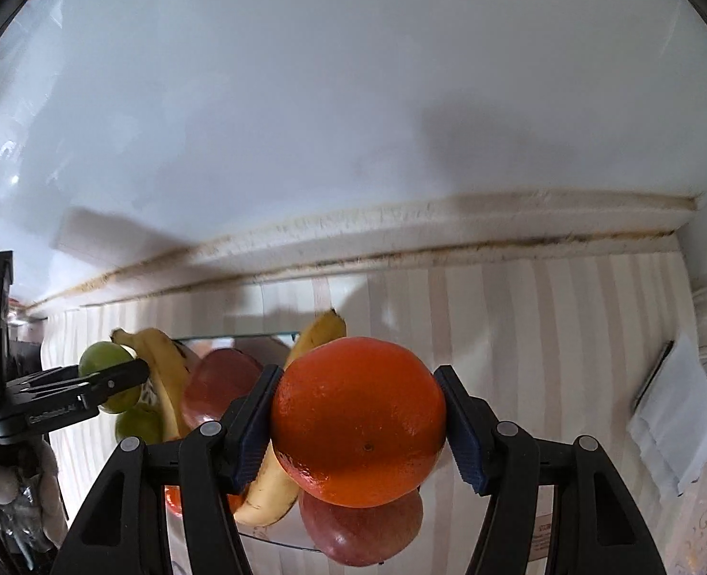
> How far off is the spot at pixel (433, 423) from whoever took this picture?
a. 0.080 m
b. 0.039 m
a
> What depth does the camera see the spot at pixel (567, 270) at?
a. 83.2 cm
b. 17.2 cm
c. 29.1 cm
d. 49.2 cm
b
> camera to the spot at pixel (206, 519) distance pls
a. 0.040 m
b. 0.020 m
a
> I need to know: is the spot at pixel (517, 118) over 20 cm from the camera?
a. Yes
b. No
b
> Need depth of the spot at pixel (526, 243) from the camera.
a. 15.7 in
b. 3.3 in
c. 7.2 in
c
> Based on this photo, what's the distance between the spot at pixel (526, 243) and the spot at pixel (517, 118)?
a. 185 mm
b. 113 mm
b
